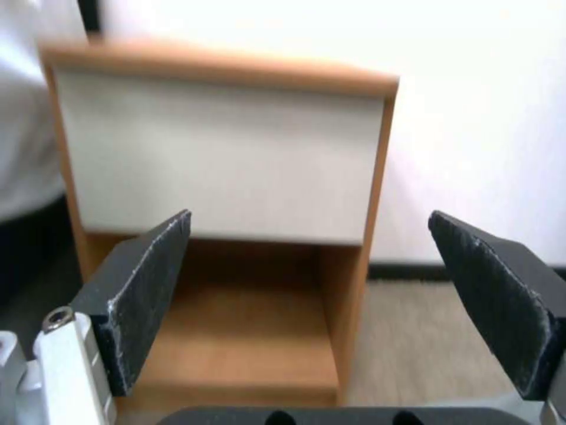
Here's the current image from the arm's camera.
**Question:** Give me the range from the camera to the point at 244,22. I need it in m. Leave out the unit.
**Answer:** 0.589

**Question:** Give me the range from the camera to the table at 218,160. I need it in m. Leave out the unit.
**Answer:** 0.334

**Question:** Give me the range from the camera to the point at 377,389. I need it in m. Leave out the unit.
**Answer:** 0.578

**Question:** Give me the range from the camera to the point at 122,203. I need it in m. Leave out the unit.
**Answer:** 0.350

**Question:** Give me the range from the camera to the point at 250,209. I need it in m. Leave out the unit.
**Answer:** 0.357

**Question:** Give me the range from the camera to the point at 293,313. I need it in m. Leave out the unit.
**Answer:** 0.599

